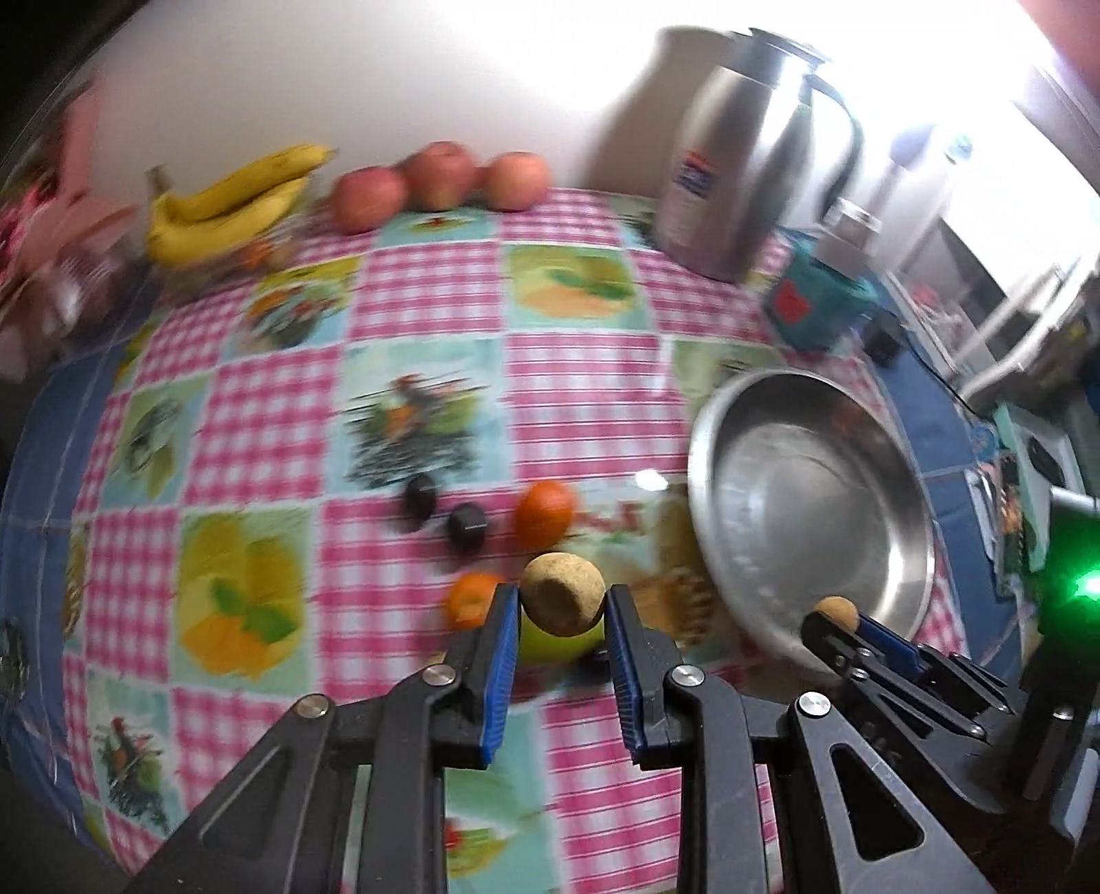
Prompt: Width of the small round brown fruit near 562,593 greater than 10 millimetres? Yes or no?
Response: Yes.

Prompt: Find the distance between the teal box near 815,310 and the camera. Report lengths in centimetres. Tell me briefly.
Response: The depth of the teal box near 815,310 is 29.7 centimetres.

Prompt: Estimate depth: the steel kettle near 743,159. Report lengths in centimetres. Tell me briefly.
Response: The depth of the steel kettle near 743,159 is 25.3 centimetres.

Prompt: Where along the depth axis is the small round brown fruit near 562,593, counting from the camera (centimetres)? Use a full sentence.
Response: In this image, the depth of the small round brown fruit near 562,593 is roughly 11.2 centimetres.

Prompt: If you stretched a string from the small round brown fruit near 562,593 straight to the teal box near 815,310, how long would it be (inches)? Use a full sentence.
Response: distance from the small round brown fruit near 562,593 to the teal box near 815,310 is roughly 13.5 inches

